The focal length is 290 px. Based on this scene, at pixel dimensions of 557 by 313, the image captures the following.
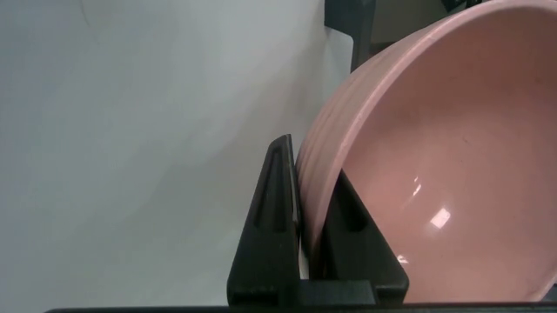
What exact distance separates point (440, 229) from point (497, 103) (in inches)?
2.97

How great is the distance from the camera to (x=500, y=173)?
0.506 ft

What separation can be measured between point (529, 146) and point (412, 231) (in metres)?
0.073

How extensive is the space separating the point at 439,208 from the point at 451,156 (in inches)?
1.25

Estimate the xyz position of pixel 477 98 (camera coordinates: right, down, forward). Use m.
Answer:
(0.097, -0.030, 0.138)

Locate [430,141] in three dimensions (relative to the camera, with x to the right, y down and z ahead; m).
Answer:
(0.084, -0.010, 0.157)

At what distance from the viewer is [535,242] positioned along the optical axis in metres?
0.147

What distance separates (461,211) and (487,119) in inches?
2.16

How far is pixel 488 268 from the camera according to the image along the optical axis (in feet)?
0.509

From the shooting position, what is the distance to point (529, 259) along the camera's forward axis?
5.79 inches

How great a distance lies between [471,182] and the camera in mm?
161

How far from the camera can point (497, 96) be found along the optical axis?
13.5 centimetres

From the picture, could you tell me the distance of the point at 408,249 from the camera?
0.164m

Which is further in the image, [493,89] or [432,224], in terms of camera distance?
[432,224]

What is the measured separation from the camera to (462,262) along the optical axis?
160 millimetres

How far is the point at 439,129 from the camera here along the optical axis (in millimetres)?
152

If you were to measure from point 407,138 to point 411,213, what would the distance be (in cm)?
4.5

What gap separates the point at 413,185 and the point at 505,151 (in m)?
0.049

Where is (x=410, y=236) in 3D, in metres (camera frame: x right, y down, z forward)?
(0.077, 0.044, 0.166)
